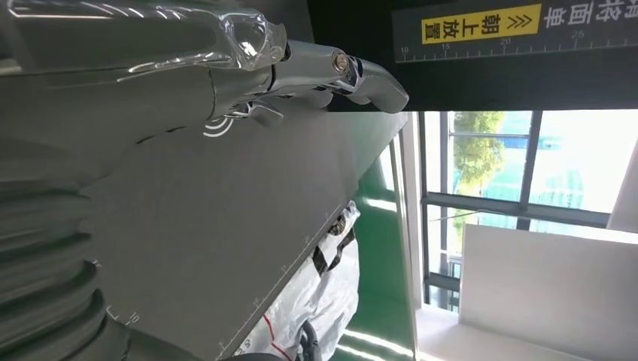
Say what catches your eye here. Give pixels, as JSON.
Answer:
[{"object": "pale wall panel", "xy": [549, 294]}]

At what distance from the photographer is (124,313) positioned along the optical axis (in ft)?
0.66
